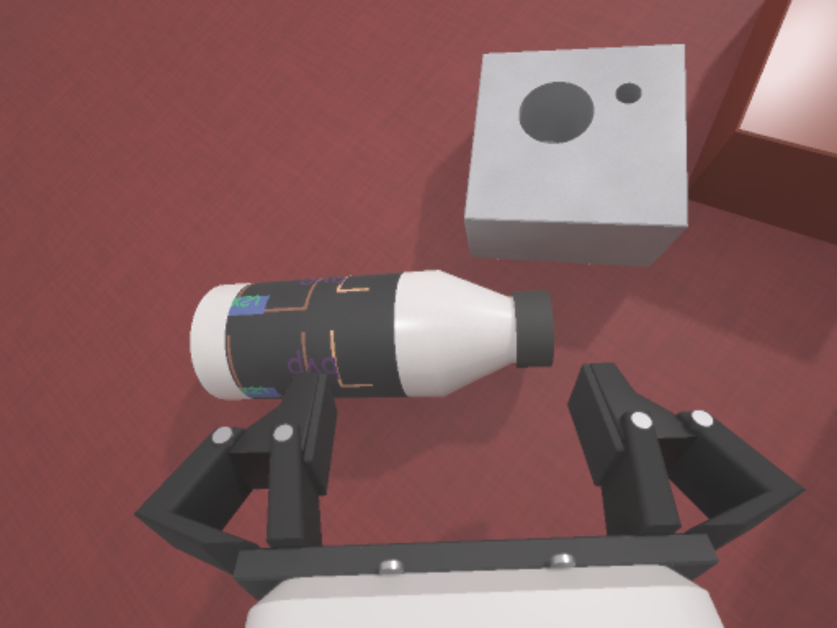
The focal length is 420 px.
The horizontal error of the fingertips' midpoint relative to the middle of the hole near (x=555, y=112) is 11.9 centimeters.
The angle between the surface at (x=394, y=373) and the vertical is 44°.
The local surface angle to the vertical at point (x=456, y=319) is 65°.
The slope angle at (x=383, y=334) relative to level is 11°.
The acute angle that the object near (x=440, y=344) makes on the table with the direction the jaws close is 2°.
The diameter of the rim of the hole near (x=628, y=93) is 1.0 centimeters.
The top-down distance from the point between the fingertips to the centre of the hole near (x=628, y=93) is 13.5 centimeters.
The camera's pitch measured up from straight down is 18°.
